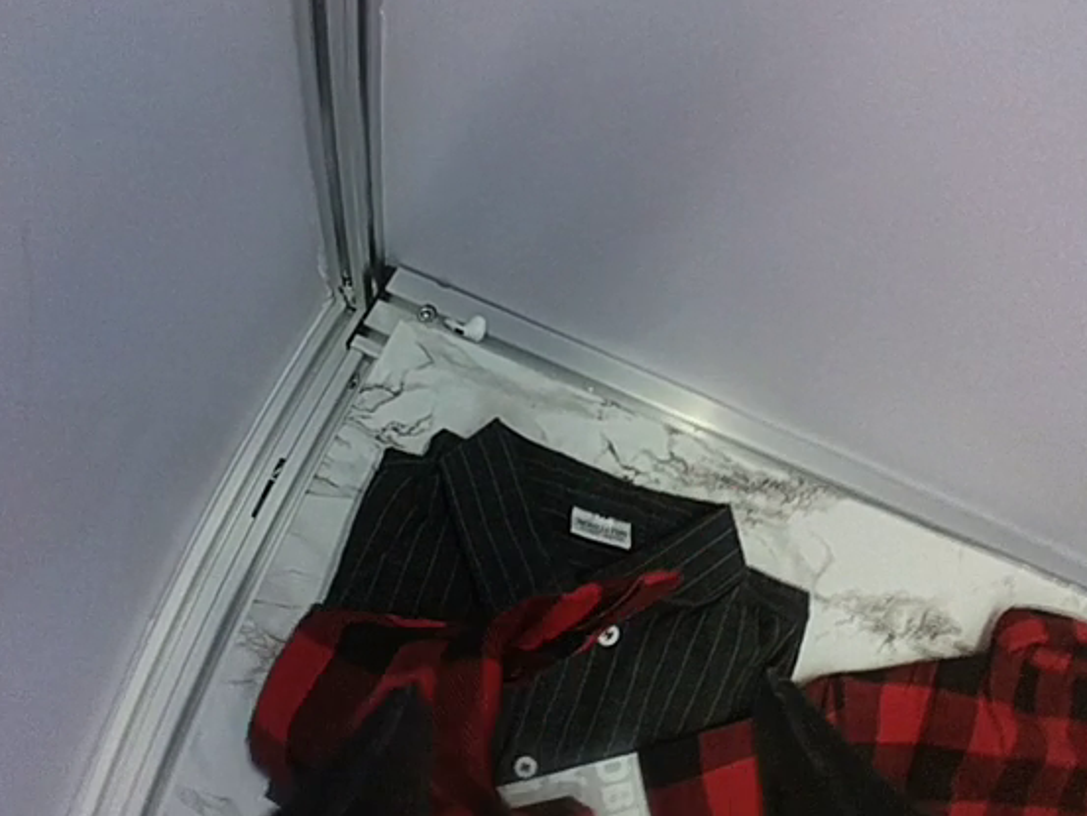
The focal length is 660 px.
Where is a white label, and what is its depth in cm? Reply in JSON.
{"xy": [588, 525], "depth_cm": 33.8}
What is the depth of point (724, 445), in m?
0.420
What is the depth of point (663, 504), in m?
0.367
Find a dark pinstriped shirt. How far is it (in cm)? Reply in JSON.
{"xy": [488, 522], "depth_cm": 32.2}
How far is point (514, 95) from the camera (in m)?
0.292
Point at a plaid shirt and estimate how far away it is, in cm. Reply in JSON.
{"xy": [1017, 734], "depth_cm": 34.4}
